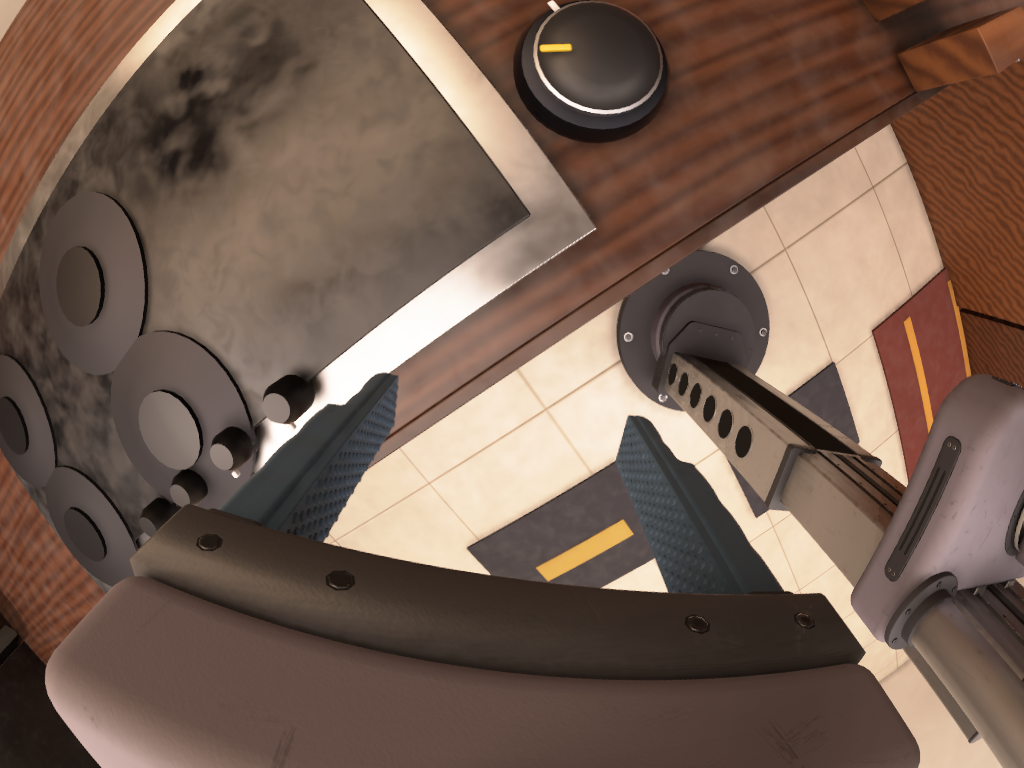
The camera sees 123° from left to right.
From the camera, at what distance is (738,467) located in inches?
30.70

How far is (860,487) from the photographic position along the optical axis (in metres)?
0.525

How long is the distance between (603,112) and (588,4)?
0.095 m

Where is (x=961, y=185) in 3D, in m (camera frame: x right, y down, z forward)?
(1.442, -0.637, 0.948)

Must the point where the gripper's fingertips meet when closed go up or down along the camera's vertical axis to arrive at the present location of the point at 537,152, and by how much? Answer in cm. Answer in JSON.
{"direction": "up", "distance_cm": 20.6}

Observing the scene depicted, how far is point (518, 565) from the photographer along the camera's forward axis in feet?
5.177

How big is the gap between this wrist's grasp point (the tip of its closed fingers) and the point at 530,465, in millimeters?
1291

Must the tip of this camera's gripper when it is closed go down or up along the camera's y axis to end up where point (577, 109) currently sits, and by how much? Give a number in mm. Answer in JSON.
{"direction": "up", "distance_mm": 229}

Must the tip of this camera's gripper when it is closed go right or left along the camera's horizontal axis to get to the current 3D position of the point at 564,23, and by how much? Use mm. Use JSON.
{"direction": "right", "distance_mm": 41}

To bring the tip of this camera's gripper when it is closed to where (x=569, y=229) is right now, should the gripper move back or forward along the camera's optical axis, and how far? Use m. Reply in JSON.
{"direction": "forward", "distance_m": 0.171}

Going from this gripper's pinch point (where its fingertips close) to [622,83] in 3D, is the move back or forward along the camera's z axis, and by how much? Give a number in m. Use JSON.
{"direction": "forward", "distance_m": 0.097}

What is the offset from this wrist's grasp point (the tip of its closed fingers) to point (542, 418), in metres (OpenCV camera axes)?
(0.092, 0.088, 1.219)

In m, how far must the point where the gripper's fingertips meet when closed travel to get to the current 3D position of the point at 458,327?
0.227

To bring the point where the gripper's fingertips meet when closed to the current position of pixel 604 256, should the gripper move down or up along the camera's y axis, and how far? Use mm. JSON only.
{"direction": "up", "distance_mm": 127}

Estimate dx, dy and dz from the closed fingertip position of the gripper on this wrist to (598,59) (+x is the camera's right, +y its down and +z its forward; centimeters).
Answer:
(6.6, -26.0, 9.0)

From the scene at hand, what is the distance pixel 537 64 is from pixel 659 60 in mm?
98

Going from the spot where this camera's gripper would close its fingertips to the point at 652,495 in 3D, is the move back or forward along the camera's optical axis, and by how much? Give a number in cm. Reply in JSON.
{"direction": "back", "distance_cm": 5.1}

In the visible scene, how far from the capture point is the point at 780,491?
0.648m

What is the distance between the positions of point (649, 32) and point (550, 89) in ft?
0.323

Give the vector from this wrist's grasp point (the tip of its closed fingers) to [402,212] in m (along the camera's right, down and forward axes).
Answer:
(-0.089, -0.157, 0.162)
